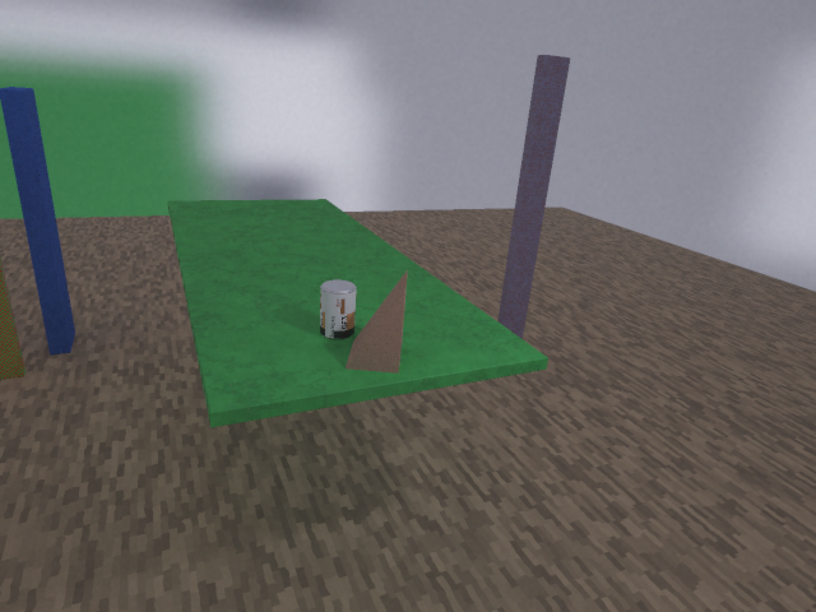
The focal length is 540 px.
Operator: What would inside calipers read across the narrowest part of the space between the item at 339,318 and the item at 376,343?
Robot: 0.6 in
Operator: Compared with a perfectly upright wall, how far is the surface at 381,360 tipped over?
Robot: 0°
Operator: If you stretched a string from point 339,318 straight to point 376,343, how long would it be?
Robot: 5.7 in
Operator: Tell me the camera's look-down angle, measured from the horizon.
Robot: 22°
